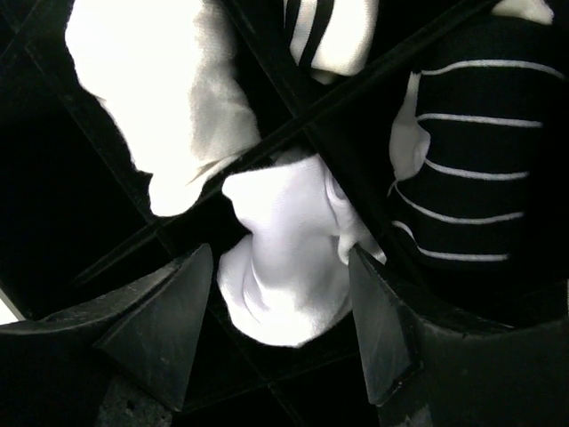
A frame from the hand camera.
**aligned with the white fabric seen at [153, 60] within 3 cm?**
no

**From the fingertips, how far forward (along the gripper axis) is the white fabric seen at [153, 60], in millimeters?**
40 mm

